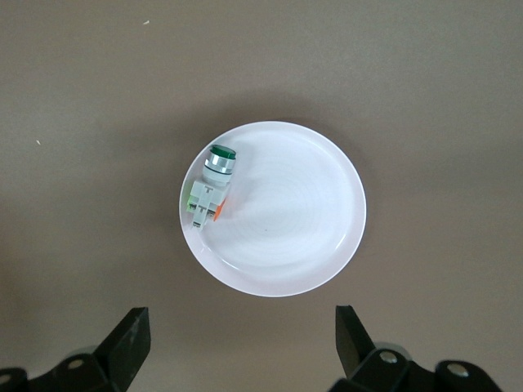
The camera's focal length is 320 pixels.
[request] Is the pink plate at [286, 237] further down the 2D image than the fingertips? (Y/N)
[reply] N.
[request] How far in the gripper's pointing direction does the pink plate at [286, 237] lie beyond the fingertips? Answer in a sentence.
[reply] The pink plate lies ahead of the gripper tips, along the gripper axis, by 172 mm.
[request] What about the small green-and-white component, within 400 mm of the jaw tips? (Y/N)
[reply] Y.
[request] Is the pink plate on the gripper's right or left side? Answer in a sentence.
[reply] Relative to my fingers, the pink plate is on my right.
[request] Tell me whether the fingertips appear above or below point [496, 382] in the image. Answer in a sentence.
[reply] The fingertips appear above point [496, 382] in the image.
